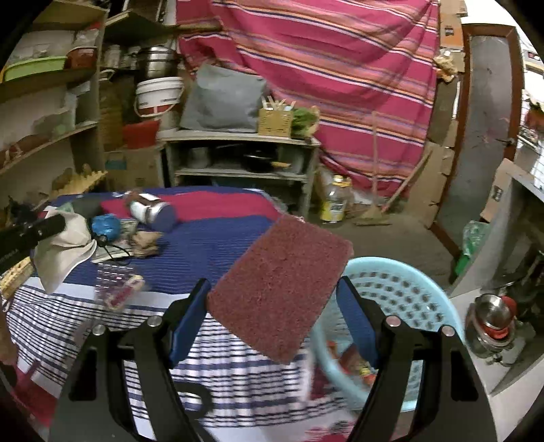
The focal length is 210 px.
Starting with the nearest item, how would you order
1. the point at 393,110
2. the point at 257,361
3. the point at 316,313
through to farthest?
the point at 316,313
the point at 257,361
the point at 393,110

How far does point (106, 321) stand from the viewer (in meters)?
0.187

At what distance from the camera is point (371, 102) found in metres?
1.155

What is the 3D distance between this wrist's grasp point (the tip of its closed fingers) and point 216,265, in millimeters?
189

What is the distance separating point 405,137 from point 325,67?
0.786 meters

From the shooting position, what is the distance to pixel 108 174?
2.694ft

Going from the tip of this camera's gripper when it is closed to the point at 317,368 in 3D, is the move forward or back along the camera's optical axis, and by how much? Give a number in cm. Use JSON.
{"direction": "forward", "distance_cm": 4.4}

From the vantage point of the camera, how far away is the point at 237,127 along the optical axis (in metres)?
0.955

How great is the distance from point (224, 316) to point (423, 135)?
1.799 metres

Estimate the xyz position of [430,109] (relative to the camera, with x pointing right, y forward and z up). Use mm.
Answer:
(1217, 1095, 878)

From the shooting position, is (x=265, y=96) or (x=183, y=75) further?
(x=183, y=75)

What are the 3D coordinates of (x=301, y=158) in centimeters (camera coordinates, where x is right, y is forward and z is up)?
(14.3, 99.9, 32.0)

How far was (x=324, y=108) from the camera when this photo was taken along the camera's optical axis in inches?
46.41

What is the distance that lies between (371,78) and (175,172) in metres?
1.367

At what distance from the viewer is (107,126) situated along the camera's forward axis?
766 mm

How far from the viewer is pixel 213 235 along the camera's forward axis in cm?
35.3

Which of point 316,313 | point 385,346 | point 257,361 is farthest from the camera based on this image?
point 257,361

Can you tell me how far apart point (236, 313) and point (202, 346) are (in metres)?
0.137

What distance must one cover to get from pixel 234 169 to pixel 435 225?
1602 millimetres

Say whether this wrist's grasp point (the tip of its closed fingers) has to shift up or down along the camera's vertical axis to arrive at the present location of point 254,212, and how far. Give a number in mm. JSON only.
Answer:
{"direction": "up", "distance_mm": 57}

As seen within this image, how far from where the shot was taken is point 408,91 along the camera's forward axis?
3.481 feet

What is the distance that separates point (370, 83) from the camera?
1.058 m

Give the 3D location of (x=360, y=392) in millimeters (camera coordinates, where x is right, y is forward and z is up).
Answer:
(84, 139, -163)

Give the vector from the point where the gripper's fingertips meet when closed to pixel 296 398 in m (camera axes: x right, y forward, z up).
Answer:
(0.022, 0.017, -0.130)

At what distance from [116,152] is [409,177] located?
195.8 centimetres

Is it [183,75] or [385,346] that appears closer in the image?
[385,346]

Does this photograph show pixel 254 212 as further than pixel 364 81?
No
